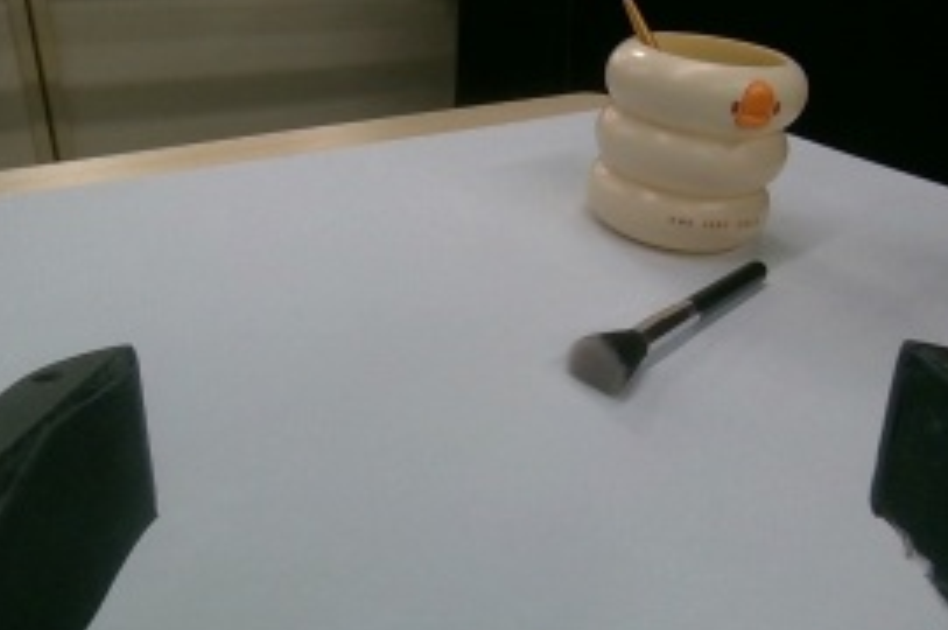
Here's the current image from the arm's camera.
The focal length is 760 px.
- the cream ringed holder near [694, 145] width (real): 9 centimeters
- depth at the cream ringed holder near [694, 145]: 38 centimeters
